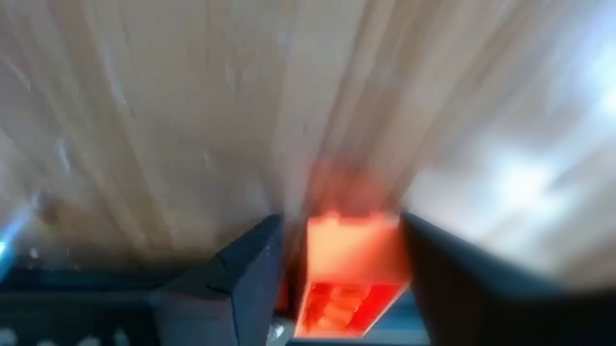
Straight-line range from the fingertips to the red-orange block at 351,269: 2.0 centimeters.
